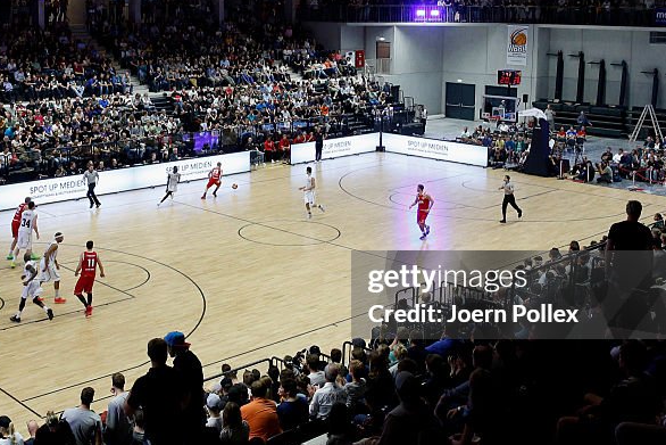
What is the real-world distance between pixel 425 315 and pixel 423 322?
27 centimetres

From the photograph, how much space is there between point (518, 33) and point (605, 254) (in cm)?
4015

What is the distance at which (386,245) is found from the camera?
23319 mm

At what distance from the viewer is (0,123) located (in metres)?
29.6

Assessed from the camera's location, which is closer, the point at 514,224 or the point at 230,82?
the point at 514,224

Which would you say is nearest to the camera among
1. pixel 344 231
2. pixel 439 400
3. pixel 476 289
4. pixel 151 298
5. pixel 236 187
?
pixel 439 400

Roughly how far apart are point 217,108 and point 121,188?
8.16m

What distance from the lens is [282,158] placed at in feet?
118

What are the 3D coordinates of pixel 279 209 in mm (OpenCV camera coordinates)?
(-1645, -380, 26900)

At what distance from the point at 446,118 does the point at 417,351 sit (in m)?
41.1

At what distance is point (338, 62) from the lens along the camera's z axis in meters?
45.4

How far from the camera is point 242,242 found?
2315 cm

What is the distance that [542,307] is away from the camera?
11.6 m

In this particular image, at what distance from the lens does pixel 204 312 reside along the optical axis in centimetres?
1773

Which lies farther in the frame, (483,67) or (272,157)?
(483,67)

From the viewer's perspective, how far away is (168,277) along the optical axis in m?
20.0

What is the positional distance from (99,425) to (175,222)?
624 inches

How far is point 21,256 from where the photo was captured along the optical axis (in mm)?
21000

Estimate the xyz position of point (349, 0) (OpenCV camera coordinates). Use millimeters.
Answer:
(878, -11821, 47116)

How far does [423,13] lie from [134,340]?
33249mm

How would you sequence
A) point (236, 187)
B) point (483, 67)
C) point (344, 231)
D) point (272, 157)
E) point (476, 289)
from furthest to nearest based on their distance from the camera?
1. point (483, 67)
2. point (272, 157)
3. point (236, 187)
4. point (344, 231)
5. point (476, 289)

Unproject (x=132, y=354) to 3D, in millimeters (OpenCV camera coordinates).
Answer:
(-3479, 2289, 15298)

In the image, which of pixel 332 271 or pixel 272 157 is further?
pixel 272 157
